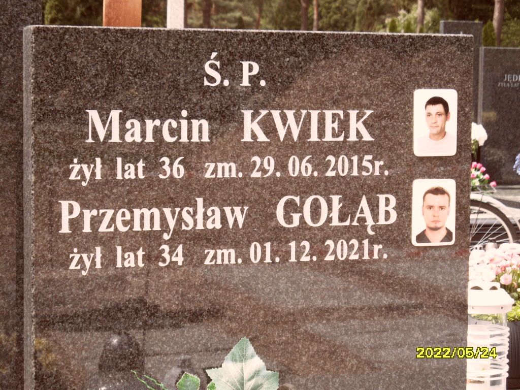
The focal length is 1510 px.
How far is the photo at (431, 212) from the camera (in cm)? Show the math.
Opposite edges: (434, 179), (433, 246)
Physical span ≈ 12.1 cm
Span in the image = √((434 − 433)² + (246 − 179)²) = 67 px
Distance from the camera = focal length × physical span ÷ span in the image = 1510 × 12.1 ÷ 67 = 272.7 cm
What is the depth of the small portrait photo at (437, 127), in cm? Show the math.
Opposite edges: (435, 89), (435, 156)
Physical span ≈ 12.0 cm
Span in the image = 156 − 89 = 67 px
Distance from the camera = focal length × physical span ÷ span in the image = 1510 × 12.0 ÷ 67 = 270.4 cm
